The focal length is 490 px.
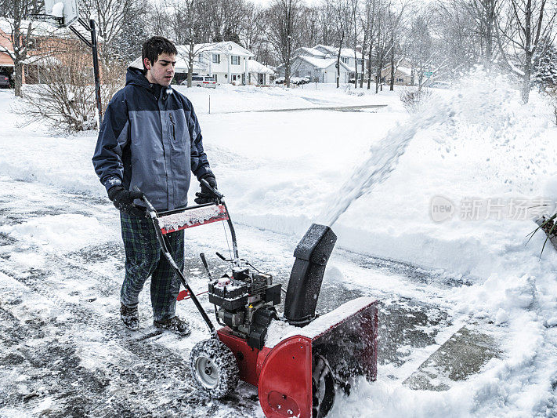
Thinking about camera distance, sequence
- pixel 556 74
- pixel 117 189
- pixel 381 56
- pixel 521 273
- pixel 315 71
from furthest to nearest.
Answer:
pixel 315 71, pixel 381 56, pixel 556 74, pixel 521 273, pixel 117 189

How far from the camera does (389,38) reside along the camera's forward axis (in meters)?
48.7

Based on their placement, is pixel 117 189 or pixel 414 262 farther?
pixel 414 262

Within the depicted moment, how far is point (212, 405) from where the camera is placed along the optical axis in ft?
8.56

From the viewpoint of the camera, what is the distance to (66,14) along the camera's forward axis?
9.68m

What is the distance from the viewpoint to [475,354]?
3.12 meters

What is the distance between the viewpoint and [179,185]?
3.27 meters

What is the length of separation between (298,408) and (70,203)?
19.8ft

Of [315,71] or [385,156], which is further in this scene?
[315,71]

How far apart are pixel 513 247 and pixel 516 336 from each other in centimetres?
144

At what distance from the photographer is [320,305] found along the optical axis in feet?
12.7

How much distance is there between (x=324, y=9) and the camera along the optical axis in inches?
2499

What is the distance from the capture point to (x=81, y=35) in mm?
10674

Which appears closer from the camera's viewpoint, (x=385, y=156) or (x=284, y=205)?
(x=385, y=156)

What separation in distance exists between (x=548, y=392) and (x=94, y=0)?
1313 inches

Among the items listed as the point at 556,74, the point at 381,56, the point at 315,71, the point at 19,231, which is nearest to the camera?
the point at 19,231

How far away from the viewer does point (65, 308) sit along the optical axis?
3792 mm

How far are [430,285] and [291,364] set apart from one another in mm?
2510

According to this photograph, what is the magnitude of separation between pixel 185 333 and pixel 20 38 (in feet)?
105

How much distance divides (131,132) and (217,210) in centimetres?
73

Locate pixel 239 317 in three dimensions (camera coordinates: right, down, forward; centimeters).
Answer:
(-20, 56, 251)

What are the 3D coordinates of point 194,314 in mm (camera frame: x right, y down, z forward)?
(-649, 814, 3781)

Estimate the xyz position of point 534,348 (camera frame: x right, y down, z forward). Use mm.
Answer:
(1674, 911, 3126)
